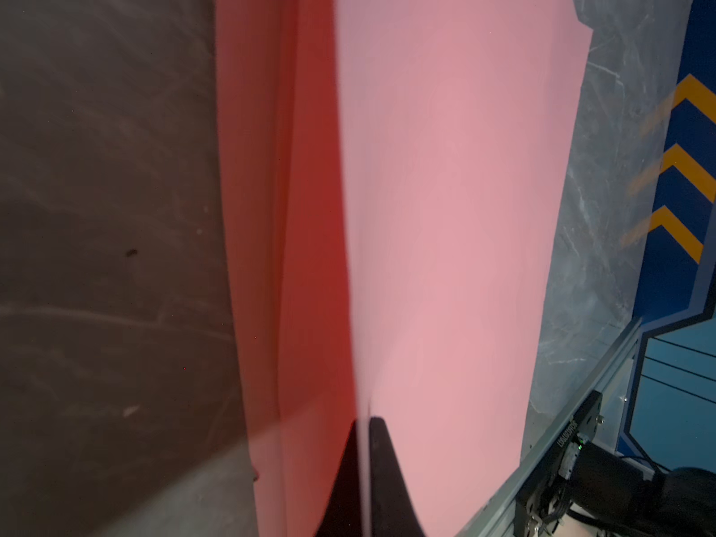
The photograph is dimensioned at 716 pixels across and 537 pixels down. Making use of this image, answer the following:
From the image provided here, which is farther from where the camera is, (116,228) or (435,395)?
(435,395)

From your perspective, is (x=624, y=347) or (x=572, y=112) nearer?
(x=572, y=112)

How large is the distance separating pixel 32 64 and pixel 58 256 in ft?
0.115

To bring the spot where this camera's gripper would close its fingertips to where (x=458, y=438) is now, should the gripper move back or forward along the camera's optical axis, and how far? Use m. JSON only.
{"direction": "forward", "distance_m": 0.080}

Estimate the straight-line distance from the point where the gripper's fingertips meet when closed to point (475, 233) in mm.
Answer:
94

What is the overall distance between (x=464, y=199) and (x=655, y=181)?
425 mm

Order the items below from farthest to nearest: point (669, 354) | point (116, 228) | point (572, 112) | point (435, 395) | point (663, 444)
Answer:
1. point (663, 444)
2. point (669, 354)
3. point (572, 112)
4. point (435, 395)
5. point (116, 228)

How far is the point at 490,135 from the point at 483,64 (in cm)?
2.7

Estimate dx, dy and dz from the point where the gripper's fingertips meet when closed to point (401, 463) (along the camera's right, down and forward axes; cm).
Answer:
(1.7, 3.9, 5.1)

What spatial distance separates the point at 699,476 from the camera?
26.4cm

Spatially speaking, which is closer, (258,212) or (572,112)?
(258,212)

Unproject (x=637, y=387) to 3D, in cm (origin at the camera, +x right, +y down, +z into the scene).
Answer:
(51.2, 20.3, 53.0)

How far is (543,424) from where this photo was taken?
285mm

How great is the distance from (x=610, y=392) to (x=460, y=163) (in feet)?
1.654

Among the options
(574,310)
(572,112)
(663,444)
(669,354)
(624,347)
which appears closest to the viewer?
(572,112)

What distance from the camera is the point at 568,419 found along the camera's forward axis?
324 mm

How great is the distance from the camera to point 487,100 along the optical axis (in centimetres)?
12.6

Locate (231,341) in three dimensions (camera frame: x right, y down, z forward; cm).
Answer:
(-3.8, 2.0, 9.3)

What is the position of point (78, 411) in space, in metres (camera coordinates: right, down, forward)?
(-0.066, 0.032, 0.075)

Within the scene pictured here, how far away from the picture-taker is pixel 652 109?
30.6 cm

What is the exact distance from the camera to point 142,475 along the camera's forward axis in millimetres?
86

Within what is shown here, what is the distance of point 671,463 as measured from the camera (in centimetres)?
51.9

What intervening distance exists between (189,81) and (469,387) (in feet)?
0.583

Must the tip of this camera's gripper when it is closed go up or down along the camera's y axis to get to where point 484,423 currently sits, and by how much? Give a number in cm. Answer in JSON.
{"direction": "down", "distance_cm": 4.6}

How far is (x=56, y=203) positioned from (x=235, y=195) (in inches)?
1.39

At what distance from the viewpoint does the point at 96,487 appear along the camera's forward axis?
8.0 centimetres

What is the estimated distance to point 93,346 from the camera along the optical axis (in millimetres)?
74
